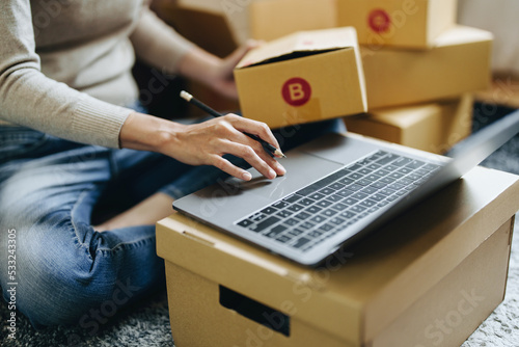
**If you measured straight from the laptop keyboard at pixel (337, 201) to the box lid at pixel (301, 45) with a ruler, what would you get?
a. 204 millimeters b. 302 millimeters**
b.

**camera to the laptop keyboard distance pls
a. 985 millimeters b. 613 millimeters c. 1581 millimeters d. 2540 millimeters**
a.

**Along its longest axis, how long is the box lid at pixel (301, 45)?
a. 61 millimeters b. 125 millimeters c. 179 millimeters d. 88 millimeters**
c.

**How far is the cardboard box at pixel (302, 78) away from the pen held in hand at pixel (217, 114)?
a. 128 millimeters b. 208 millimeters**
a.

